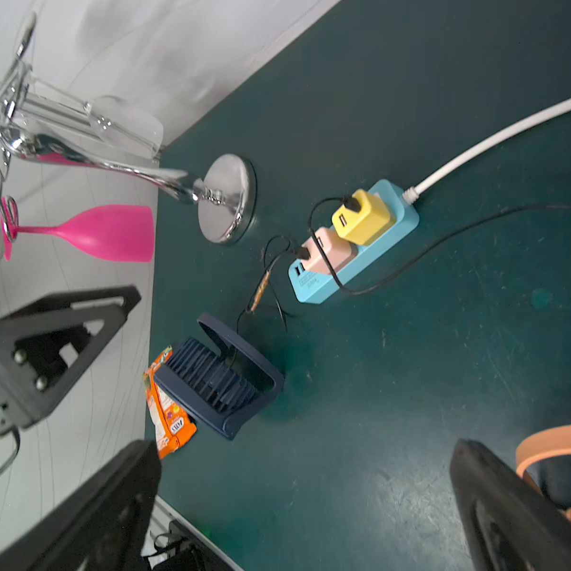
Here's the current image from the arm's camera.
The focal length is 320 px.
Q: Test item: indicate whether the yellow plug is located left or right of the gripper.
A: right
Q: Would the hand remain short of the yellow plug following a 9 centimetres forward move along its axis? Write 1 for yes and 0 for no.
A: 1
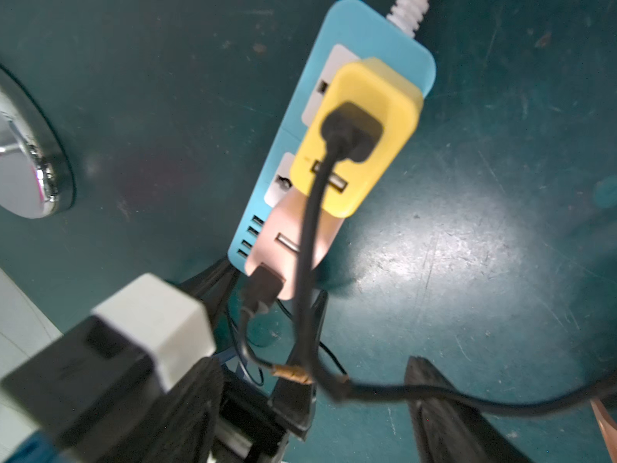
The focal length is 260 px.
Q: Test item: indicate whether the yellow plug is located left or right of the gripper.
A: right
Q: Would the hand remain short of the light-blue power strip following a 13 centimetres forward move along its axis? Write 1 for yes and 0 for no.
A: 0
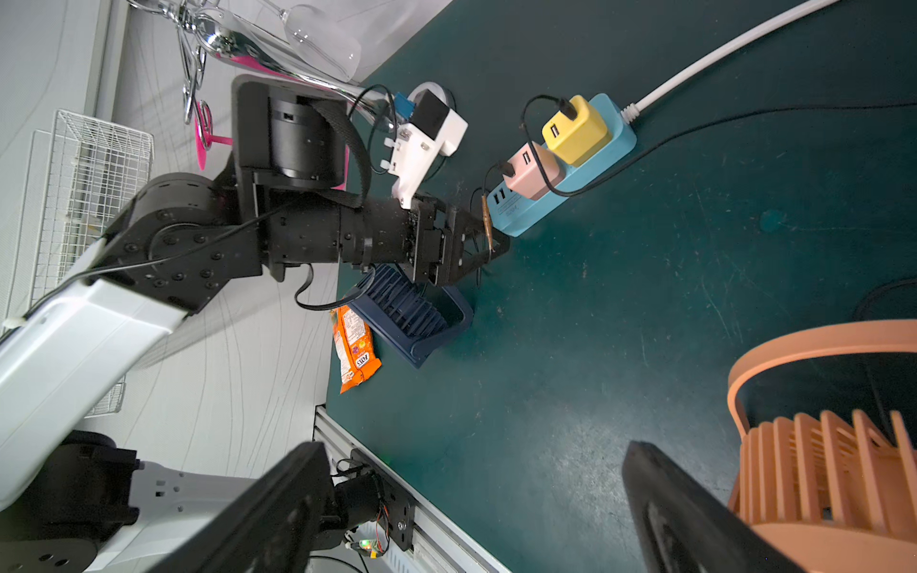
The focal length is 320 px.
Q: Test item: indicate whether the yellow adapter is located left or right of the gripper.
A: right
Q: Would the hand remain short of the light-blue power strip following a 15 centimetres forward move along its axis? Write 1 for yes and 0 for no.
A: 1
